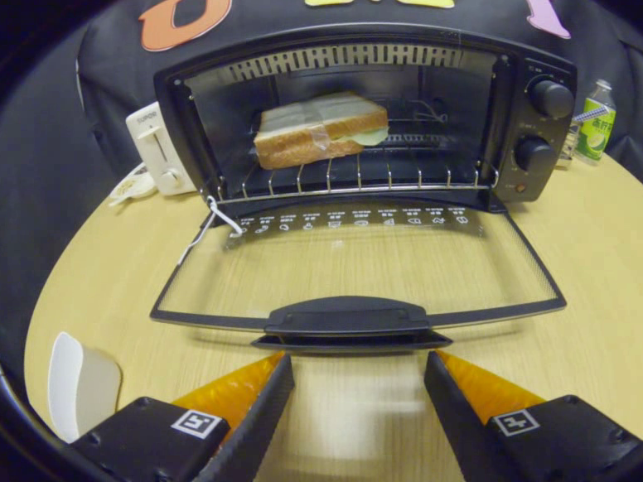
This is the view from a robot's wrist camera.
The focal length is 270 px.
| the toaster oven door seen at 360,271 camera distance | 0.182 meters |
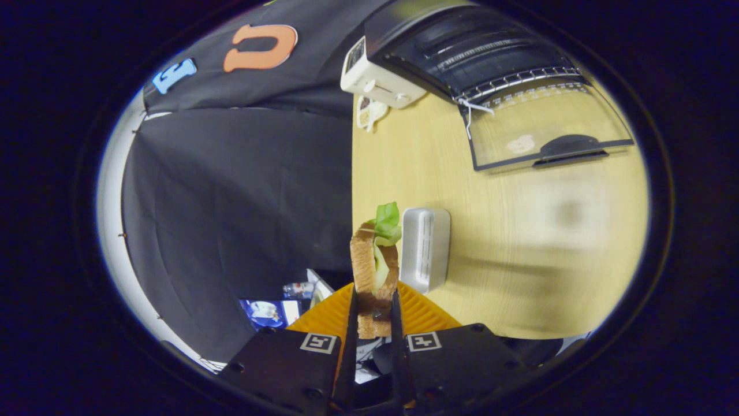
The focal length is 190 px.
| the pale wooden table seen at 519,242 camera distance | 0.199 meters |
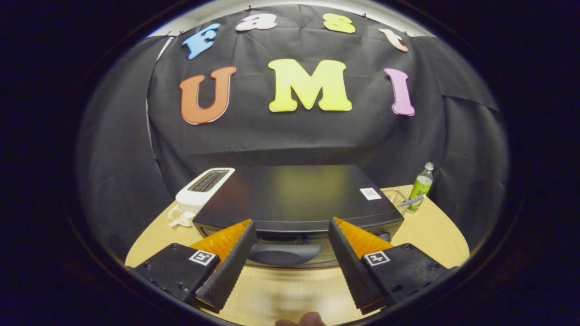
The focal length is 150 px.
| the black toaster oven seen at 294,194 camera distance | 0.222 meters |
